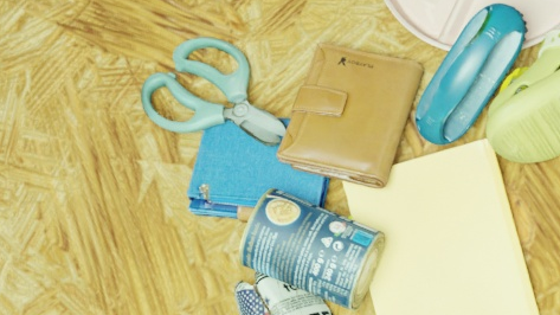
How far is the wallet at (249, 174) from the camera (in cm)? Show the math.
Opposite edges: (190, 181), (328, 181)
Actual size parallel to the image plane: about 13.2 cm
Apparent size = 328 - 190 = 138 px
Focal length: about 1090 px
Depth = focal length * actual size / apparent size = 1090 * 13.2 / 138 = 104.3 cm
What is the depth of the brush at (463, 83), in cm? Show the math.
Opposite edges: (513, 7), (428, 140)
Actual size parallel to the image plane: about 14.1 cm
Apparent size = sqrt((513 - 428)^2 + (140 - 7)^2) = 158 px
Depth = focal length * actual size / apparent size = 1090 * 14.1 / 158 = 97.3 cm
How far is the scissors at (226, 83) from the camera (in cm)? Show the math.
Opposite edges: (143, 107), (285, 125)
Actual size parallel to the image plane: about 13.9 cm
Apparent size = sqrt((285 - 143)^2 + (125 - 107)^2) = 143 px
Depth = focal length * actual size / apparent size = 1090 * 13.9 / 143 = 106.0 cm
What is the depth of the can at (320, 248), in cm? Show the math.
Opposite edges: (247, 222), (373, 273)
Actual size parallel to the image plane: about 12.0 cm
Apparent size = sqrt((373 - 247)^2 + (273 - 222)^2) = 136 px
Depth = focal length * actual size / apparent size = 1090 * 12.0 / 136 = 96.2 cm
